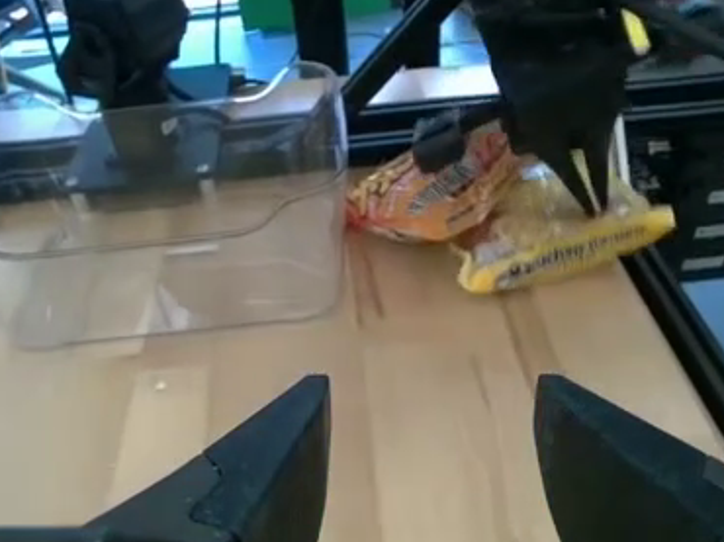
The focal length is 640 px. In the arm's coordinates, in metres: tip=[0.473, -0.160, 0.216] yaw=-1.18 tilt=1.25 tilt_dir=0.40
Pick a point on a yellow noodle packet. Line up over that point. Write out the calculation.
Yellow noodle packet: at (537, 243)
Spot straight below the gripper: below the picture
Error right in the picture: about 0.095 m
Error up in the picture: about 0.272 m
Picture right, in the arm's axes = (cos(yaw), sin(yaw)) = (cos(-1.18), sin(-1.18)) = (0.381, -0.925)
Picture up, in the arm's axes = (-sin(yaw), cos(yaw)) = (0.925, 0.381)
Move = error right * picture right + error up * picture up = 0.095 * (0.381, -0.925) + 0.272 * (0.925, 0.381) = (0.288, 0.016) m
New position = tip + move = (0.473, -0.160) + (0.288, 0.016) = (0.761, -0.144) m
Distance to move = sqrt(0.288^2 + 0.016^2) = 0.288 m
Lined up before the move (within 0.02 m)? 0.288 >= 0.02, so no
